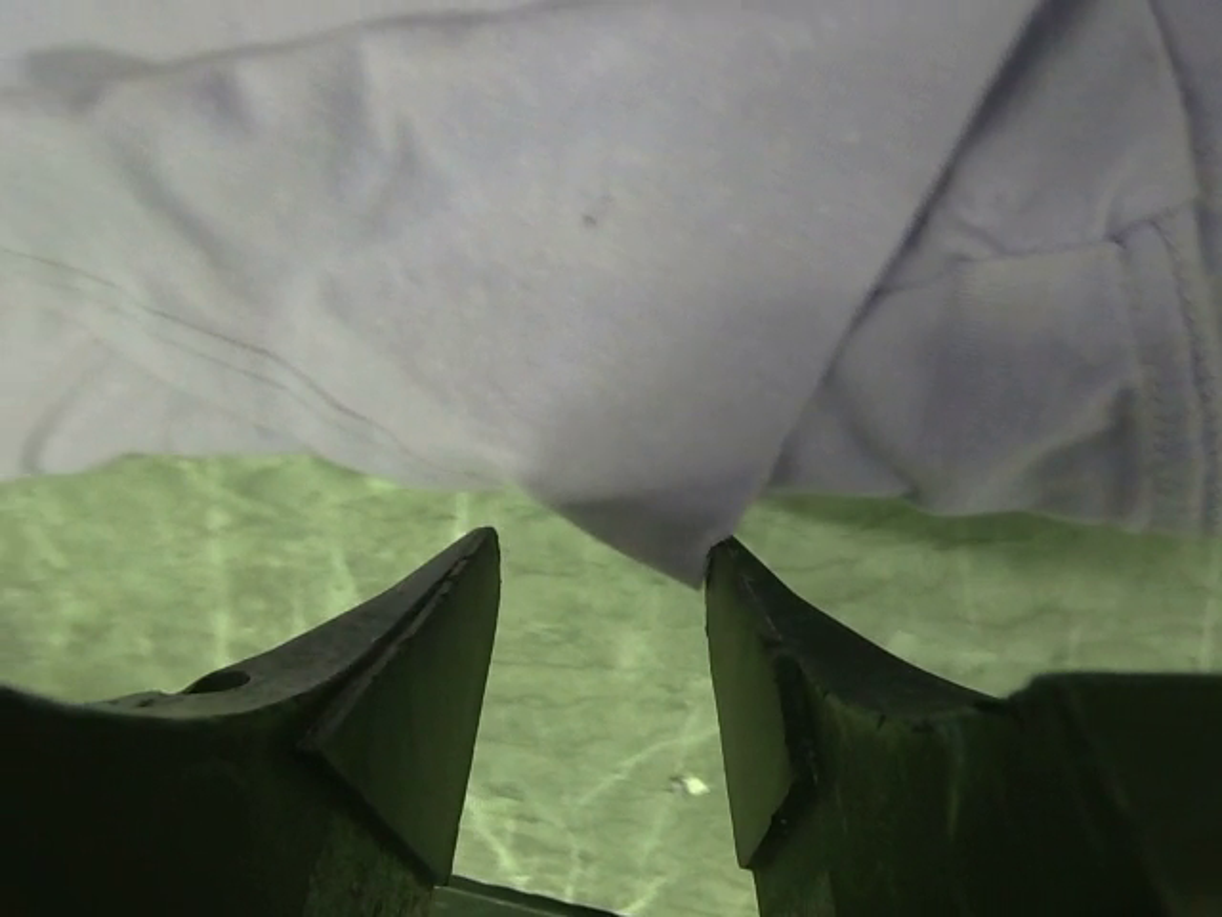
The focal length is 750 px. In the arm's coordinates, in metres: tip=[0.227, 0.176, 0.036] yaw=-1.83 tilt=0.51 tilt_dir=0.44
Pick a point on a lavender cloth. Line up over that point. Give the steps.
Lavender cloth: pixel (646, 266)
Where the gripper would land: (622, 514)
Offset right in the image ≈ 0.004 m
Offset up in the image ≈ 0.053 m
Image right, in the arm's axes = (cos(yaw), sin(yaw)) = (cos(-1.83), sin(-1.83)) = (-0.256, -0.967)
Image up, in the arm's axes = (-sin(yaw), cos(yaw)) = (0.967, -0.256)
Move = offset right × image right + offset up × image up = 0.004 × (-0.256, -0.967) + 0.053 × (0.967, -0.256) = (0.050, -0.017) m
Target = tip + move = (0.227, 0.176) + (0.050, -0.017) = (0.277, 0.159) m
Length of the move = √(0.050² + (-0.017)²) = 0.053 m
Lined up before the move (within 0.02 m)? 0.053 ≥ 0.02, so no
